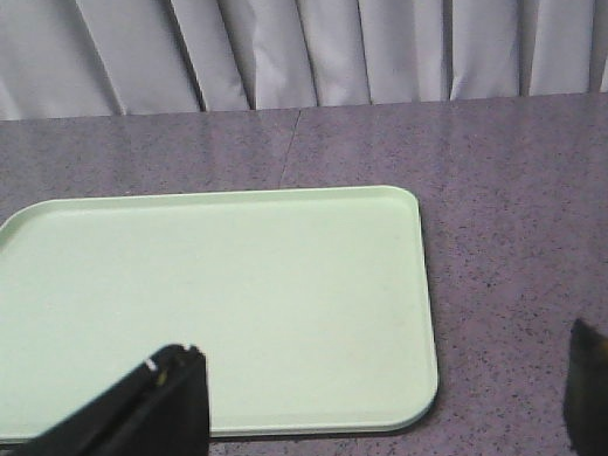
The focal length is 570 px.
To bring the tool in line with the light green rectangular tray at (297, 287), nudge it left.
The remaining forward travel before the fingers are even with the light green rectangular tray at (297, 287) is 0.300 meters.
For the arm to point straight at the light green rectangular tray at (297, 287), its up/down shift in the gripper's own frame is 0.130 meters down.
